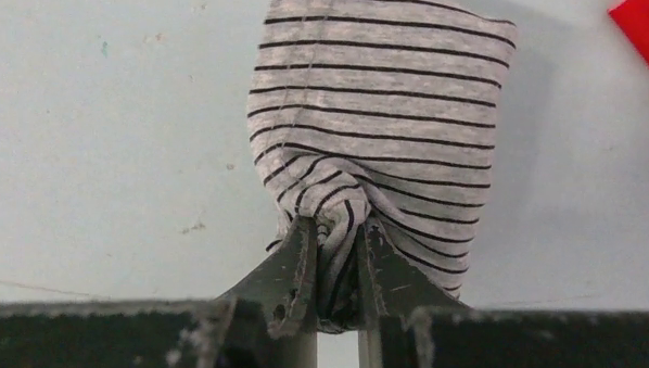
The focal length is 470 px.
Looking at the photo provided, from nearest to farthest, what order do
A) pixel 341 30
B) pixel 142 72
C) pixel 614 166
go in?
pixel 341 30
pixel 142 72
pixel 614 166

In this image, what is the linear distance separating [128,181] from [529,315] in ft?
0.51

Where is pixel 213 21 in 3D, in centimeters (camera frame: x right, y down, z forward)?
(-3.8, -5.5, 15.8)

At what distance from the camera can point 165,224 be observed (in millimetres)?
171

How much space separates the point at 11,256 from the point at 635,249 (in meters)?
0.25

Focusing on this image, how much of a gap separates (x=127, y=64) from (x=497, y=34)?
11.9cm

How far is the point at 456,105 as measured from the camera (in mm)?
131

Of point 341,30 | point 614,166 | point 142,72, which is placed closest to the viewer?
point 341,30

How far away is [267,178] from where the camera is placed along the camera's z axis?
0.438 ft

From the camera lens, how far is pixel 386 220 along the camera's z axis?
0.13 m

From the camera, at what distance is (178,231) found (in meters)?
0.17

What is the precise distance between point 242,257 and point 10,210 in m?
0.08

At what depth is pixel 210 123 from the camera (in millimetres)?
165

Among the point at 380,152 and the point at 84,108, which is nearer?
the point at 380,152

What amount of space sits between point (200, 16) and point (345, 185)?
0.261 ft

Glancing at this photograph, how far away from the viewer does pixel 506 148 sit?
180 mm

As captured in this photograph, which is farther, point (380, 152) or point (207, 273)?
point (207, 273)

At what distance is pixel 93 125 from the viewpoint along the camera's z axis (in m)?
0.16

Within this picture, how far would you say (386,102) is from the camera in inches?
5.13

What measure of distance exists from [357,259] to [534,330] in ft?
0.25

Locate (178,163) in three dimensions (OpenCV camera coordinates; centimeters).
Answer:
(-5.1, -0.7, 16.7)

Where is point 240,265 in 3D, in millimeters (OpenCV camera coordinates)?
(-31, 30, 177)

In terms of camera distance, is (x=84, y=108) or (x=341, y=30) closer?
(x=341, y=30)
